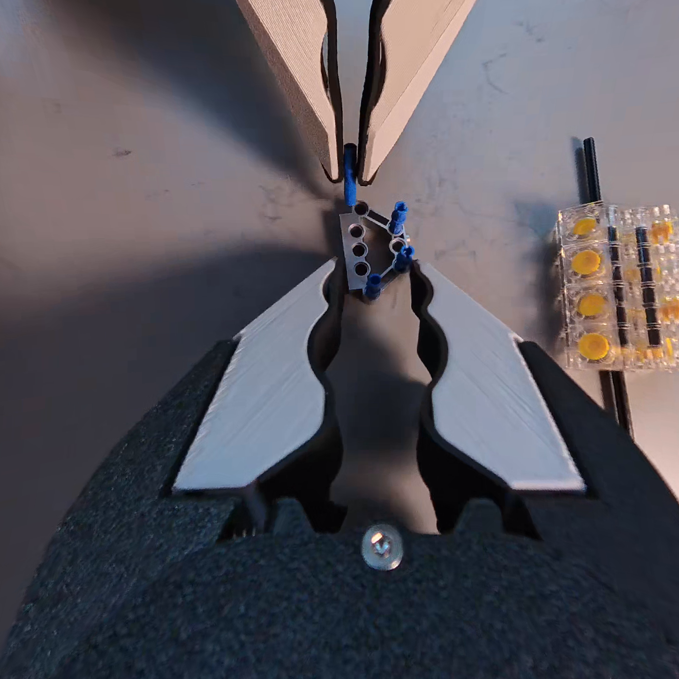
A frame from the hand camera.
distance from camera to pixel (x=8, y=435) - 150 mm
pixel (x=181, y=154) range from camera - 162 mm
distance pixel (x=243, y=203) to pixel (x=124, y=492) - 122 mm
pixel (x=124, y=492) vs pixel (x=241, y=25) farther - pixel (x=241, y=25)
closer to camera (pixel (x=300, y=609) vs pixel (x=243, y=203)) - pixel (x=300, y=609)
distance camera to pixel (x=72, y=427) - 150 mm
